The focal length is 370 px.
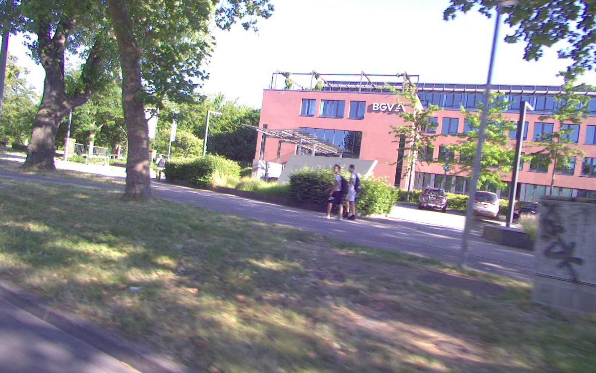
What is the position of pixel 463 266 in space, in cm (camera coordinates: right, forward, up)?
(277, 603, -129)

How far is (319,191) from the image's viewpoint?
1469 centimetres

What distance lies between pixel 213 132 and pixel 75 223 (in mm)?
59889

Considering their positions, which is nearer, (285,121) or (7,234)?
(7,234)

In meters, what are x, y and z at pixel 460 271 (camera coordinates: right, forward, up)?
(2.70, 6.00, -1.36)

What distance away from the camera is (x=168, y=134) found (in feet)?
140

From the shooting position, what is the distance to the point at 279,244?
7086 mm

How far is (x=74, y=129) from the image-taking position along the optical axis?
149 ft

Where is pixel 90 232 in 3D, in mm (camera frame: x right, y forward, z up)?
(-3527, 6637, -751)

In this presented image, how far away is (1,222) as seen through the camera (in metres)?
7.27

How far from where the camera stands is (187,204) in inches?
456

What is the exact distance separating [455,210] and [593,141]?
28.4 metres

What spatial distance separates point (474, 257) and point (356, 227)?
3.69 metres

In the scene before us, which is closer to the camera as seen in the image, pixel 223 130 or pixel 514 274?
pixel 514 274

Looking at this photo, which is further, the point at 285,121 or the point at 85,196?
the point at 285,121

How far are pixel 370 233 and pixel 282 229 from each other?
2.72 meters

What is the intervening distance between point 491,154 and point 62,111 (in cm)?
2699

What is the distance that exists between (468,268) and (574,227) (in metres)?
2.17

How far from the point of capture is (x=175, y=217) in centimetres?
912

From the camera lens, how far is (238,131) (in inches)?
2713

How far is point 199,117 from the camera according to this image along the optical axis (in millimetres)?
60847

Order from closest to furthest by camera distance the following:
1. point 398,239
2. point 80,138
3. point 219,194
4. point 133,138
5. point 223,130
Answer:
point 398,239 < point 133,138 < point 219,194 < point 80,138 < point 223,130

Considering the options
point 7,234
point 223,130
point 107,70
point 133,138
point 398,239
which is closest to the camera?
point 7,234
